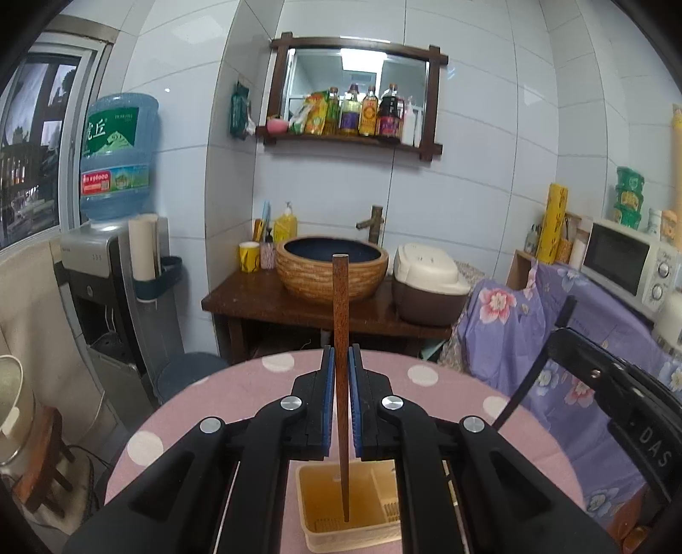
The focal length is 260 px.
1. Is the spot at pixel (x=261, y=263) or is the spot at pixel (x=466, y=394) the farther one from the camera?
The spot at pixel (x=261, y=263)
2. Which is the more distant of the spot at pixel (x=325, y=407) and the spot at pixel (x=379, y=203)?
The spot at pixel (x=379, y=203)
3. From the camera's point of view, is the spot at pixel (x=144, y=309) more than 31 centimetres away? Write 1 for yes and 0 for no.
1
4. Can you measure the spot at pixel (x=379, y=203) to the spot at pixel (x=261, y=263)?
~55.4 centimetres
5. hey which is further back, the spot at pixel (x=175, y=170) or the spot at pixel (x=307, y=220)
The spot at pixel (x=307, y=220)
